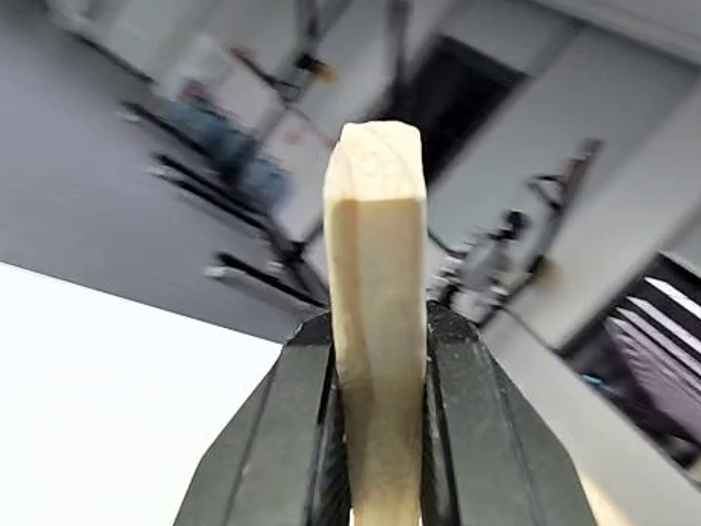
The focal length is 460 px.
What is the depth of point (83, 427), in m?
0.334
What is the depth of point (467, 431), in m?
0.061
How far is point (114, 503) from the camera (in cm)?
30.6
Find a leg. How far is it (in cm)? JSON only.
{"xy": [376, 216], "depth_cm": 6.3}
